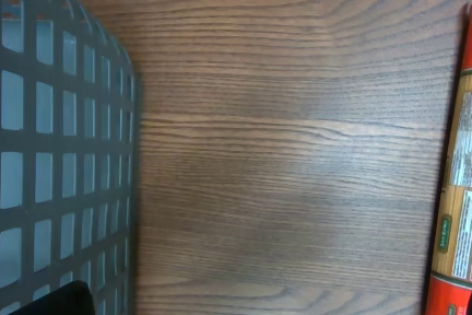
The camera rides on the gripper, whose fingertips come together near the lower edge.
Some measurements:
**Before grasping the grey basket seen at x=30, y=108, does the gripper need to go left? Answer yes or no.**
yes

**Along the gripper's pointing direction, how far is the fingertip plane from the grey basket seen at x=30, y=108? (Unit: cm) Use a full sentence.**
Along the tool axis, the grey basket seen at x=30, y=108 sits beyond the tool tip by 11.6 cm.

